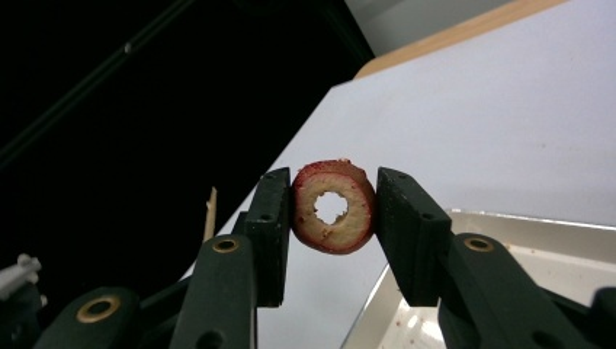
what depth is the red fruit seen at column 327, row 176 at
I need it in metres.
About 0.085 m
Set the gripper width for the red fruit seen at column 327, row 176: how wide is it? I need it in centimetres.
About 2.3 cm
